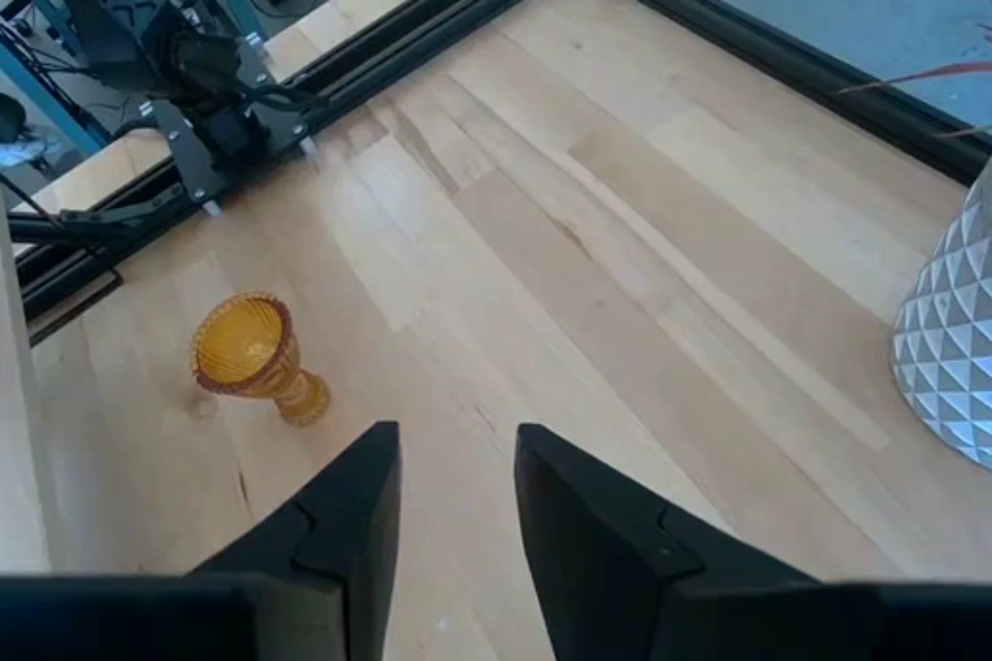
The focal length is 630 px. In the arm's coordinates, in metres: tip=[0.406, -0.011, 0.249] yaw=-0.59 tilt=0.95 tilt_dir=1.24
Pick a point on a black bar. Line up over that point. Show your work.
Black bar: pixel (885, 112)
Going straight down, the gripper lands at: (600, 631)
Gap right in the picture ≈ 0.227 m
Gap up in the picture ≈ 0.294 m
Picture right, in the arm's axes = (cos(yaw), sin(yaw)) = (cos(-0.59), sin(-0.59)) = (0.831, -0.556)
Picture up, in the arm's axes = (-sin(yaw), cos(yaw)) = (0.556, 0.831)
Move = gap right × picture right + gap up × picture up = 0.227 × (0.831, -0.556) + 0.294 × (0.556, 0.831) = (0.352, 0.118) m
Target = tip + move = (0.406, -0.011) + (0.352, 0.118) = (0.758, 0.107) m
Distance to move = √(0.352² + 0.118²) = 0.371 m
Already lined up (within 0.02 m)? 0.371 ≥ 0.02, so no
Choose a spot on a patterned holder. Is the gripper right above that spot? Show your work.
Patterned holder: pixel (247, 353)
Going straight down, the gripper lands at: (600, 631)
Gap right in the picture ≈ -0.175 m
Gap up in the picture ≈ 0.152 m
Picture right, in the arm's axes = (cos(yaw), sin(yaw)) = (cos(-0.59), sin(-0.59)) = (0.831, -0.556)
Picture up, in the arm's axes = (-sin(yaw), cos(yaw)) = (0.556, 0.831)
Move = gap right × picture right + gap up × picture up = -0.175 × (0.831, -0.556) + 0.152 × (0.556, 0.831) = (-0.061, 0.224) m
Target = tip + move = (0.406, -0.011) + (-0.061, 0.224) = (0.345, 0.213) m
Distance to move = √((-0.061)² + 0.224²) = 0.232 m
Lined up (within 0.02 m)? 0.232 ≥ 0.02, so no
